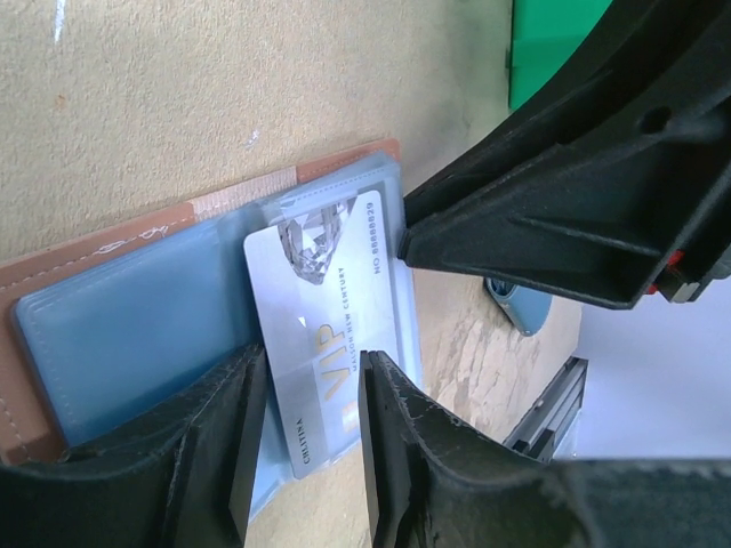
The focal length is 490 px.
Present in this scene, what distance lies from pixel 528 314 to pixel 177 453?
1.060 ft

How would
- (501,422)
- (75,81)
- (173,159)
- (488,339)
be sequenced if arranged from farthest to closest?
(501,422), (488,339), (173,159), (75,81)

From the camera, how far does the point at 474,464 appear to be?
0.220 ft

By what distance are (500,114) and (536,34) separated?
0.155 ft

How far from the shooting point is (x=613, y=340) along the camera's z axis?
69.5 cm

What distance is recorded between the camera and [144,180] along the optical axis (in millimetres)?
115

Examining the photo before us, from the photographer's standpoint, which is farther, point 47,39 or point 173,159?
point 173,159

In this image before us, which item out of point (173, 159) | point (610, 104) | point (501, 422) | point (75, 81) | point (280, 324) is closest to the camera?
point (75, 81)

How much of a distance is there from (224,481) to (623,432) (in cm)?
74.2

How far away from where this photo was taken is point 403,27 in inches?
7.94

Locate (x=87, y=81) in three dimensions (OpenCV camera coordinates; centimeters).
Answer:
(-5.9, -4.1, 10.1)

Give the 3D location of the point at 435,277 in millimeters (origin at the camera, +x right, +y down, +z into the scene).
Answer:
(36, 2, 262)

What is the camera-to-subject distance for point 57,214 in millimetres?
99

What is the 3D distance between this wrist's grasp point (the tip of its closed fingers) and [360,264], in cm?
3.6

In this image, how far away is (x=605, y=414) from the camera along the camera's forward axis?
28.20 inches

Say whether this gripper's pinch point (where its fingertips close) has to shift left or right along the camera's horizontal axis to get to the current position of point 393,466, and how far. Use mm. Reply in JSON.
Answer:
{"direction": "right", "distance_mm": 22}

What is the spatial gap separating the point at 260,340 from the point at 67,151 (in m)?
0.073

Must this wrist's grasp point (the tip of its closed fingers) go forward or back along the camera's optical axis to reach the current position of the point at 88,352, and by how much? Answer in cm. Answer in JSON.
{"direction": "back", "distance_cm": 4.3}

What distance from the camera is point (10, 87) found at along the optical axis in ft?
0.292

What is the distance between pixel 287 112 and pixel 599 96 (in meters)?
0.101

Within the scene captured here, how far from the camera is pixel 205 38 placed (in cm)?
12.3

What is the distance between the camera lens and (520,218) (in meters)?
0.159

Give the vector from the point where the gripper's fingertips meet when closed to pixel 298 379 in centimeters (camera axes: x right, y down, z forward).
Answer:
(-0.4, 0.7, 0.5)

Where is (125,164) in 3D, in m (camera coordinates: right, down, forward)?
(-0.056, -0.025, 0.110)

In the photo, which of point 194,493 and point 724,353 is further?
point 724,353

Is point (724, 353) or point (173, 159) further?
point (724, 353)

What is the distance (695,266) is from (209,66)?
0.163 m
